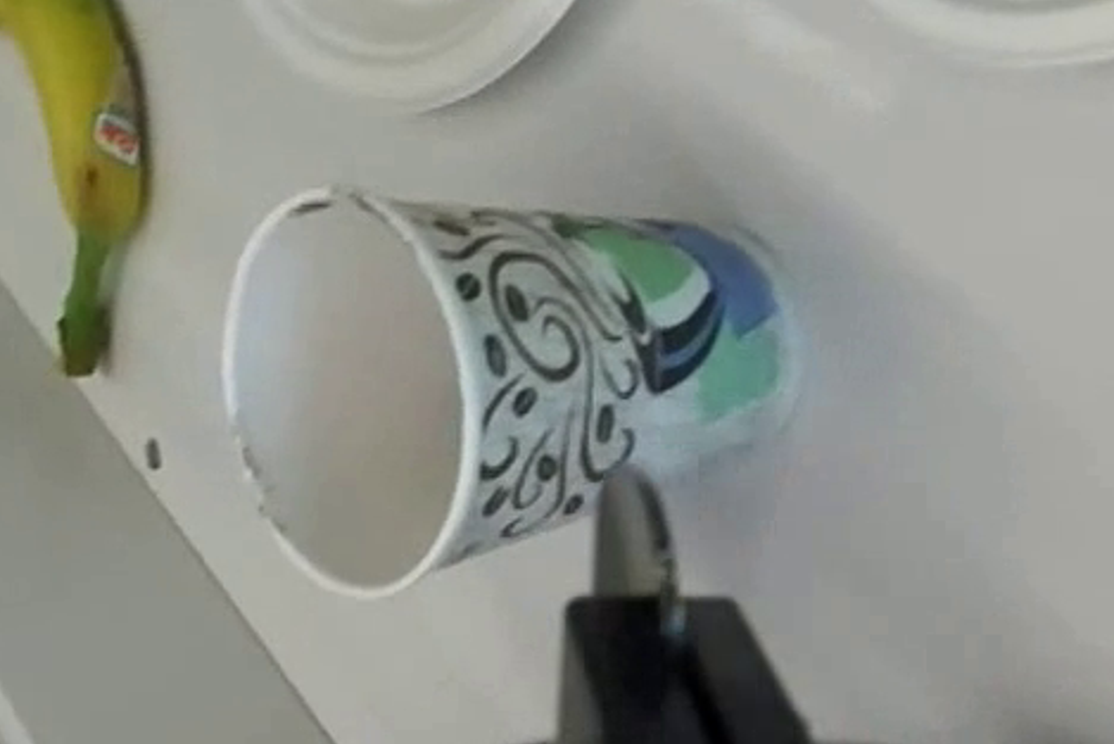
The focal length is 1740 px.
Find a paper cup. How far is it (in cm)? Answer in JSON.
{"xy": [480, 352], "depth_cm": 33.7}
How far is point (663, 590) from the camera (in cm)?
16.5
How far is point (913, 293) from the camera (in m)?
0.38
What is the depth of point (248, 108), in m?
0.58
